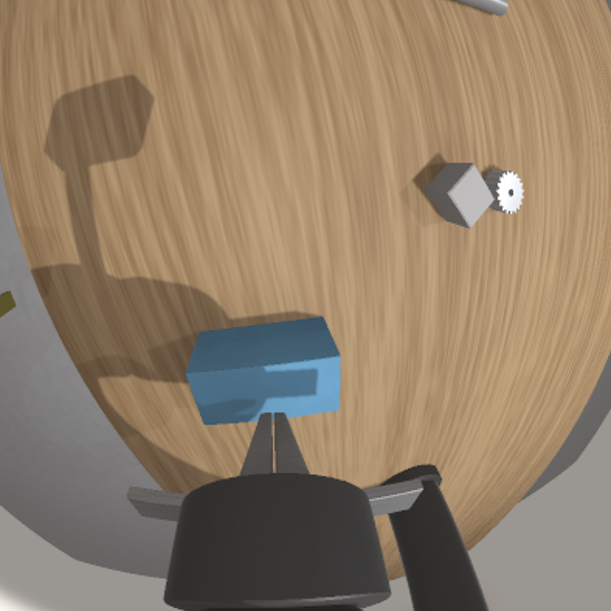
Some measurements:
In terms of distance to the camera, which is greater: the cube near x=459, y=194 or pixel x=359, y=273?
Pixel x=359, y=273.
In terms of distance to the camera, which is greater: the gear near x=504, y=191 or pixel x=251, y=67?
The gear near x=504, y=191.
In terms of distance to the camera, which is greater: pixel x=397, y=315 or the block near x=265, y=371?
Pixel x=397, y=315.
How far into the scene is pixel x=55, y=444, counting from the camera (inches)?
45.8 in.
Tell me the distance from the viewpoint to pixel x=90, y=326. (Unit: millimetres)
173 mm.
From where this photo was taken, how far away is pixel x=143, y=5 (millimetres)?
90 mm.
